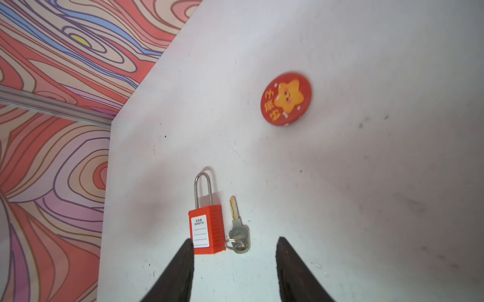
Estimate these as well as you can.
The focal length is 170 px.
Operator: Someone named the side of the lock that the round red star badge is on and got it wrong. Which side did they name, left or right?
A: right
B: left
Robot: B
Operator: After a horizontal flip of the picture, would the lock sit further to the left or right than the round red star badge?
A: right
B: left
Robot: A
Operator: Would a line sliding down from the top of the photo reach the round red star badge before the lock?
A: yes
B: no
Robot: A
